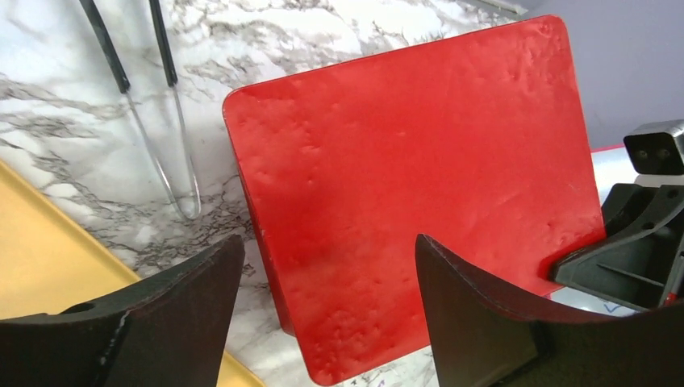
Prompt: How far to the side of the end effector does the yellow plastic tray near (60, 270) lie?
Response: Left: 18.6 cm

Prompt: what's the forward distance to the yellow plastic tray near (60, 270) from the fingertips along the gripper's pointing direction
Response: ~3.3 cm

